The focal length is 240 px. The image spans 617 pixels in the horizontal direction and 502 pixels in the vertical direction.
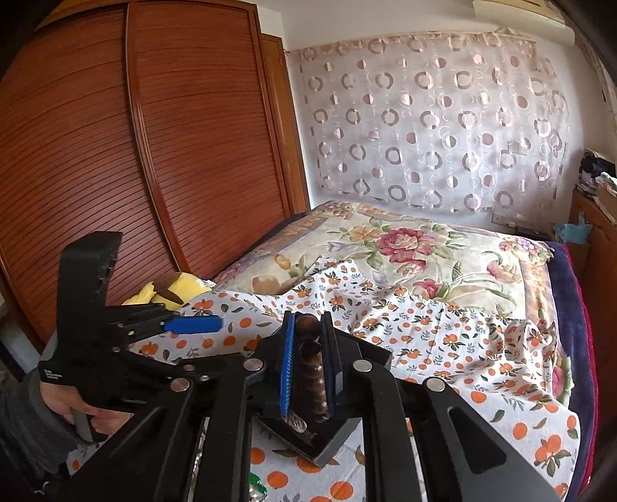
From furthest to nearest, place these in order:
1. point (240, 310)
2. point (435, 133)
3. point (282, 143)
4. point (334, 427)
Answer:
1. point (435, 133)
2. point (282, 143)
3. point (240, 310)
4. point (334, 427)

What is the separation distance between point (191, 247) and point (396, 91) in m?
1.775

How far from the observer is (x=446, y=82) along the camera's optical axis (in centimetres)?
112.8

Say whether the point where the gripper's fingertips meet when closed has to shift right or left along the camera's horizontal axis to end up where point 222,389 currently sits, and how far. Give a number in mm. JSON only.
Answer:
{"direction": "left", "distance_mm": 28}

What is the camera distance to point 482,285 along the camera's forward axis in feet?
2.191

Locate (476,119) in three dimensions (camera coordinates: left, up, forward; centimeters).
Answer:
(-121.7, 101.3, 115.8)

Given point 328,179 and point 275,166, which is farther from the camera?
point 328,179

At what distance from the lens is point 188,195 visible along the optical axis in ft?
2.796

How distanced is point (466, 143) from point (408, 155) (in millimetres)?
497

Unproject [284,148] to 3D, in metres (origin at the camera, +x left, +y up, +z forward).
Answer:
(0.131, 0.634, 1.231)

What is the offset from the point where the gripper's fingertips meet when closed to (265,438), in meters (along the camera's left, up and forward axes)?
(0.046, -0.153, 0.069)

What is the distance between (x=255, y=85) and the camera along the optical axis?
96.2cm

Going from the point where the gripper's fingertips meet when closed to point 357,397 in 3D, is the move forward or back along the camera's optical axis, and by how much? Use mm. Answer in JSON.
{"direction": "back", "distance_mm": 60}

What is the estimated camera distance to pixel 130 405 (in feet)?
0.312

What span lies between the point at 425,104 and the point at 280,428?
77.56 inches

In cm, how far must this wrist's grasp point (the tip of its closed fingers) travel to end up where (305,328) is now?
1.8

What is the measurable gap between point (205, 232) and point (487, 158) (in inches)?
74.98

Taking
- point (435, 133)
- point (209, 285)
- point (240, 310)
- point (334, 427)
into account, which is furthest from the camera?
point (435, 133)

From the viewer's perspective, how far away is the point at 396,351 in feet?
1.790

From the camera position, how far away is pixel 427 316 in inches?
24.76

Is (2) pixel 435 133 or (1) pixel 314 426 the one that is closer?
(1) pixel 314 426

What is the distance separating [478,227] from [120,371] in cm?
212.9

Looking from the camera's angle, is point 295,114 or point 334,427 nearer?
point 334,427

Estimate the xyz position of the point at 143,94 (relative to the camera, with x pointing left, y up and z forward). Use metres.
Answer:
(0.604, 0.615, 0.552)

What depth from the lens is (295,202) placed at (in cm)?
146.3

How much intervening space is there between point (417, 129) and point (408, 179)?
17.06 inches

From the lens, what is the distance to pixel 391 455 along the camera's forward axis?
41mm
